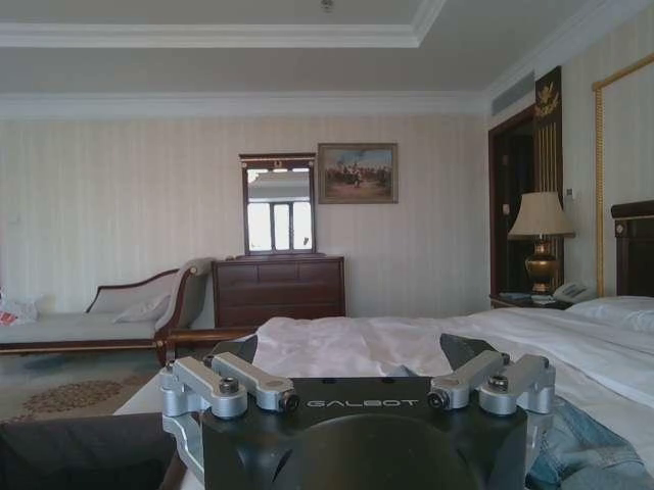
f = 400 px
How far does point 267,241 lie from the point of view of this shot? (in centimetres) 400.2 centimetres
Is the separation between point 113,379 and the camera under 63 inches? no
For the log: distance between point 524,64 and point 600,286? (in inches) 77.2 inches
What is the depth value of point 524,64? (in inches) 132.3 inches
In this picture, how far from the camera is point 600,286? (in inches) 101.9 inches
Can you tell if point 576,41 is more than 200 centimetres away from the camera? yes
